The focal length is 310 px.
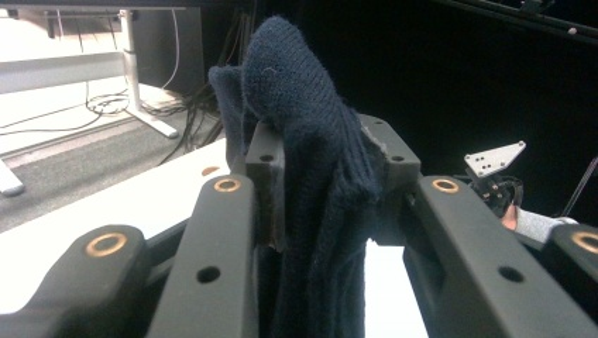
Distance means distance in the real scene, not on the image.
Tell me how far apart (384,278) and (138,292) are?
0.45m

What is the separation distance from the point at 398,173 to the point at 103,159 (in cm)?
172.4

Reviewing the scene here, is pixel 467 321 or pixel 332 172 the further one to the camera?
pixel 332 172

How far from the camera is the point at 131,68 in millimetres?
1744

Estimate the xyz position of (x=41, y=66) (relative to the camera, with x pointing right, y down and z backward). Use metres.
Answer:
(-1.191, -0.474, -1.409)

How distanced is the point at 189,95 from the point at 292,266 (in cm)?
205.8

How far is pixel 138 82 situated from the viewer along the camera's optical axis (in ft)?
6.01

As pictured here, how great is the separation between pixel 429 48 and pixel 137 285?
4.197 feet

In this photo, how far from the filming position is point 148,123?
1824mm

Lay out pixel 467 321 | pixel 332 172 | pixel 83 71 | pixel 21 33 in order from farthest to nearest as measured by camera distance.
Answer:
pixel 21 33, pixel 83 71, pixel 332 172, pixel 467 321

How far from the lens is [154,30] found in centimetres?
175.9

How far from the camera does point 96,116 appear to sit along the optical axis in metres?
1.80

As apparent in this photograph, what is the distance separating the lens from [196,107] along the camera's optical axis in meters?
2.07

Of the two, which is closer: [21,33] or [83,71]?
[83,71]

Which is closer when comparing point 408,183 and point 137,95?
point 408,183

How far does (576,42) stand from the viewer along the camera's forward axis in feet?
3.09

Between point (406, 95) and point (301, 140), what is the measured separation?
1.26 meters

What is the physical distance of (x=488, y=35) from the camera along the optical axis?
1.02 meters

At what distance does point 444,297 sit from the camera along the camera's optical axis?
0.06 metres

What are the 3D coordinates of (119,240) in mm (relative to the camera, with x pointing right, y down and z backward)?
(-37, 15, -63)

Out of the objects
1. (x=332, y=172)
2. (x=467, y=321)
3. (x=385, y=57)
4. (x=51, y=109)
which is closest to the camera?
(x=467, y=321)

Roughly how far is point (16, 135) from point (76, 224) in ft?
5.06

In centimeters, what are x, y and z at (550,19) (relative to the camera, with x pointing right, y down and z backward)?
(76.8, -45.4, -92.0)
